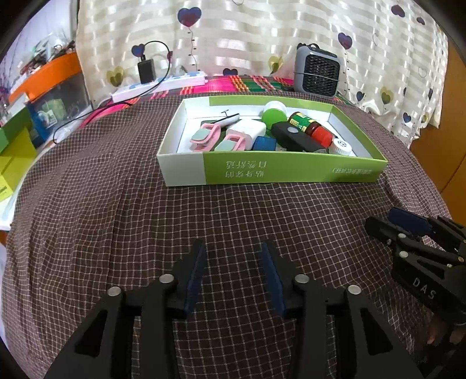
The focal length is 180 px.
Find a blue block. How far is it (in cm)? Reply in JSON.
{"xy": [264, 143], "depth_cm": 17.5}
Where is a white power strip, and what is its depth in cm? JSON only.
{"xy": [170, 84], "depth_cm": 36.1}
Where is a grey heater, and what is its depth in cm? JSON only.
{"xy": [316, 73], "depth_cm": 29.6}
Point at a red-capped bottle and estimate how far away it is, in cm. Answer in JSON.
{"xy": [319, 133], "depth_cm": 17.8}
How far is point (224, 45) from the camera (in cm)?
36.6
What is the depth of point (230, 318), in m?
0.09
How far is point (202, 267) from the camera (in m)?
0.10
